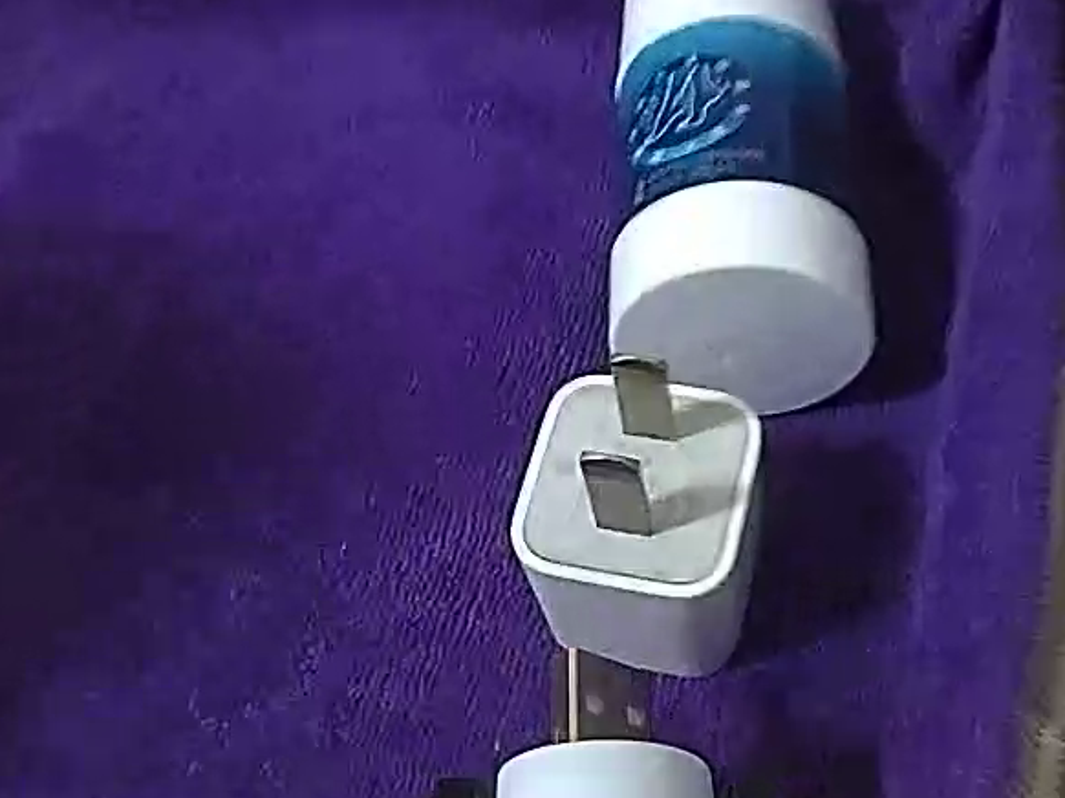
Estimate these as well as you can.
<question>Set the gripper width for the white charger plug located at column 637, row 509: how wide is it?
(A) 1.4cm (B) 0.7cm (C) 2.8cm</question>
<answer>(C)</answer>
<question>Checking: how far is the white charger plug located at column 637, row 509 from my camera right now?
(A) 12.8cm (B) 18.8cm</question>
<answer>(A)</answer>
